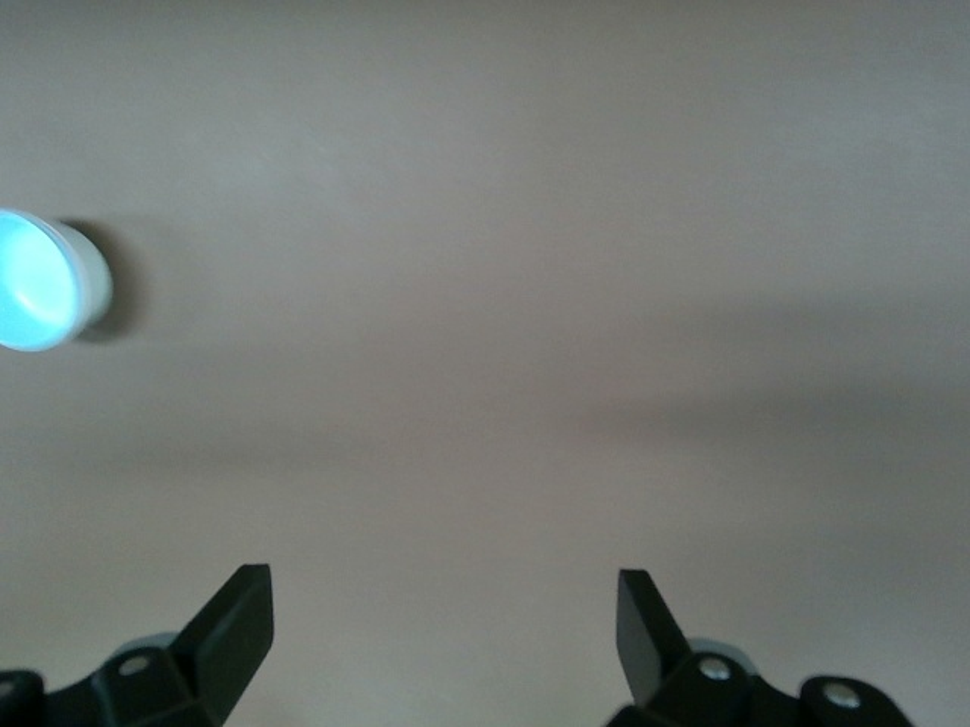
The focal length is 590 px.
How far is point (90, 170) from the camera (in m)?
0.537
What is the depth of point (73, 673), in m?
0.685
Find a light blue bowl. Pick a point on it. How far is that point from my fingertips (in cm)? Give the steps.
Where the fingertips would meet: pixel (450, 579), depth ≈ 16.4 cm
Light blue bowl: pixel (55, 279), depth ≈ 55.6 cm
Forward = object depth − fingertip depth = 55.6 − 16.4 = 39.2 cm
Right of the fingertips ≈ -40.4 cm
Down from the fingertips ≈ -14.3 cm
Distance = √(forward² + right² + down²) = √(39.2² + (-40.4)² + (-14.3)²) = 58.1 cm
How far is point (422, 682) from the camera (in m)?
0.633
